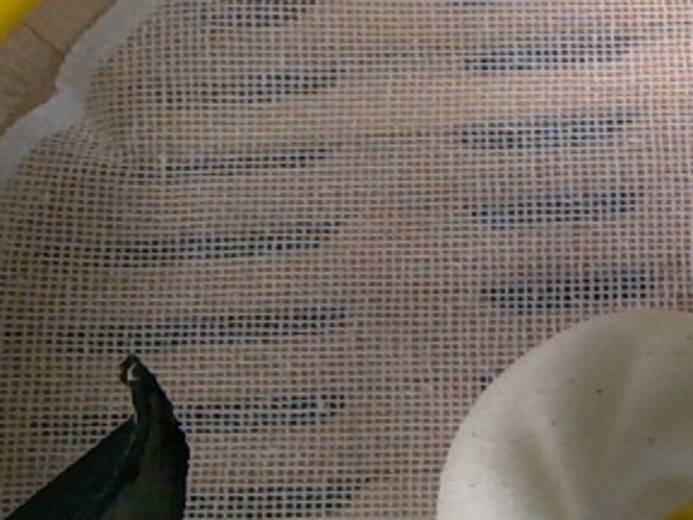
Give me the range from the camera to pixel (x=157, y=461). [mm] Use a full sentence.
In camera coordinates, pixel (x=157, y=461) has a depth of 92 mm.
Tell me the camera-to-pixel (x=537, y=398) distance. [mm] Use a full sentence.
From the viewpoint of this photo, pixel (x=537, y=398) is 119 mm away.
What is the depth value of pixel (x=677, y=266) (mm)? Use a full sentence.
Pixel (x=677, y=266) appears at a camera distance of 147 mm.
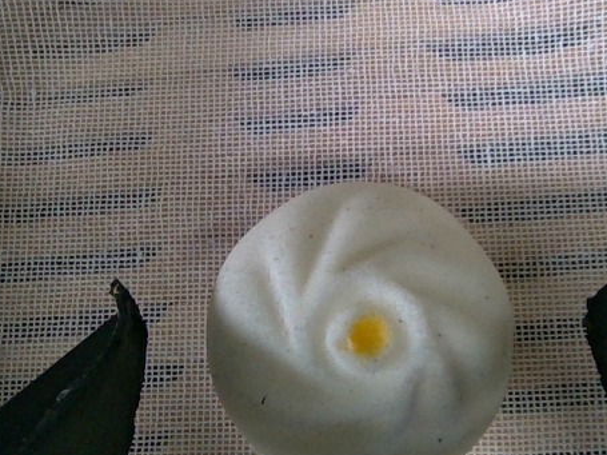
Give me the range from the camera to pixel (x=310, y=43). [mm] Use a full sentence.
In camera coordinates, pixel (x=310, y=43) has a depth of 128 mm.
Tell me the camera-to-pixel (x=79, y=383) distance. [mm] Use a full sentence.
From the viewpoint of this photo, pixel (x=79, y=383) is 75 mm away.
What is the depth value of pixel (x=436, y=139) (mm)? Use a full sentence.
Pixel (x=436, y=139) appears at a camera distance of 124 mm.
